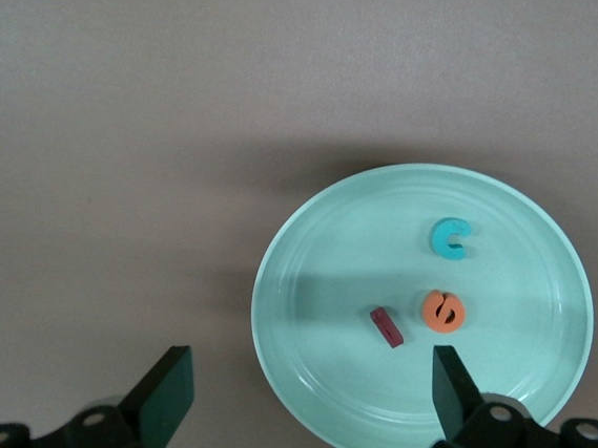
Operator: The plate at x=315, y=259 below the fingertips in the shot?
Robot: no
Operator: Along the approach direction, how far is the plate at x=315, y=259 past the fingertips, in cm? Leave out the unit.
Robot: 9.1
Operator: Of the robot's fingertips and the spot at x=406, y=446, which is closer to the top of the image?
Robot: the robot's fingertips
